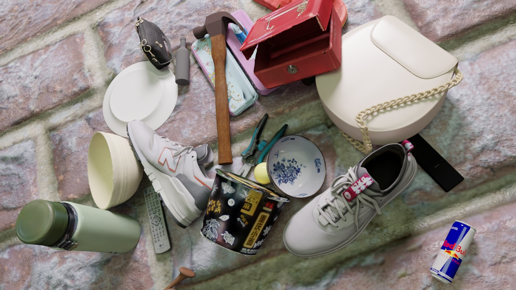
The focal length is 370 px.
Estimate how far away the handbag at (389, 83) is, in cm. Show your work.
Edge pixels: (424, 36), (348, 140)
Real size ≈ 22.4 cm
Size in pixels = √((424 - 348)² + (140 - 36)²) = 129 px
Depth = focal length × real size / size in pixels = 370 × 22.4 / 129 = 64.2 cm
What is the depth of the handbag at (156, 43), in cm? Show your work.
Edge pixels: (137, 17), (169, 64)
Real size ≈ 12.5 cm
Size in pixels = √((169 - 137)² + (64 - 17)²) = 57 px
Depth = focal length × real size / size in pixels = 370 × 12.5 / 57 = 81.1 cm
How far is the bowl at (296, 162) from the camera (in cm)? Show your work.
Edge pixels: (296, 134), (296, 197)
Real size ≈ 11.2 cm
Size in pixels = 197 - 134 = 63 px
Depth = focal length × real size / size in pixels = 370 × 11.2 / 63 = 65.8 cm
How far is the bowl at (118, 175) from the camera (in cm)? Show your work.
Edge pixels: (106, 132), (106, 209)
Real size ≈ 15.1 cm
Size in pixels = 209 - 132 = 77 px
Depth = focal length × real size / size in pixels = 370 × 15.1 / 77 = 72.6 cm
